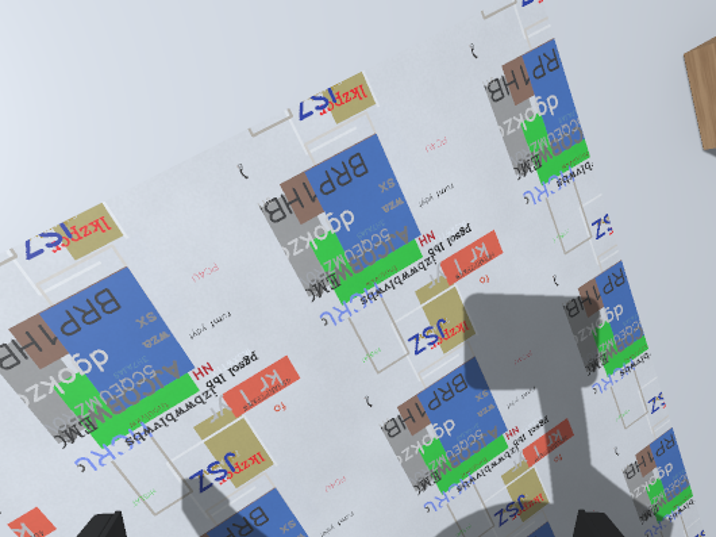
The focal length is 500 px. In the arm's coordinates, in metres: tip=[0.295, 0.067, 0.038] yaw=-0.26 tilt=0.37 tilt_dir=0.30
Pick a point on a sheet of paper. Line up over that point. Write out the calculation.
Sheet of paper: at (334, 394)
Going straight down, the gripper lands at: (308, 452)
Error right in the picture ~ 0.008 m
Error up in the picture ~ 0.019 m
Picture right, in the arm's axes = (cos(yaw), sin(yaw)) = (cos(-0.26), sin(-0.26)) = (0.966, -0.257)
Picture up, in the arm's axes = (-sin(yaw), cos(yaw)) = (0.257, 0.966)
Move = error right * picture right + error up * picture up = 0.008 * (0.966, -0.257) + 0.019 * (0.257, 0.966) = (0.013, 0.016) m
New position = tip + move = (0.295, 0.067) + (0.013, 0.016) = (0.308, 0.083) m
Length of the move = sqrt(0.013**2 + 0.016**2) = 0.021 m
Lined up to begin with (within 0.02 m)? 0.021 >= 0.02, so no
